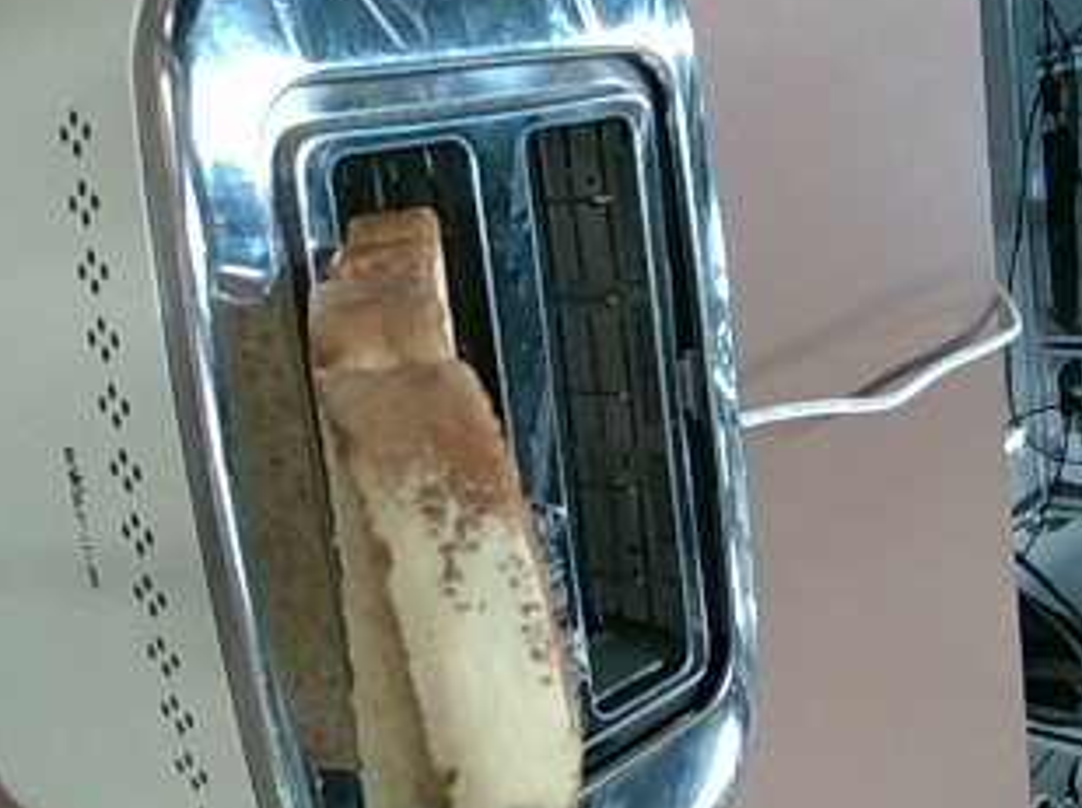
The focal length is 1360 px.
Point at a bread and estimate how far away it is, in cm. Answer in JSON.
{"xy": [467, 732], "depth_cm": 15.1}
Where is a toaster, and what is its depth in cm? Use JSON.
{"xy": [117, 145], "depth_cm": 23.7}
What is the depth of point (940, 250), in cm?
75.6
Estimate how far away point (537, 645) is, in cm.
15.6
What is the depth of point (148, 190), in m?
0.233
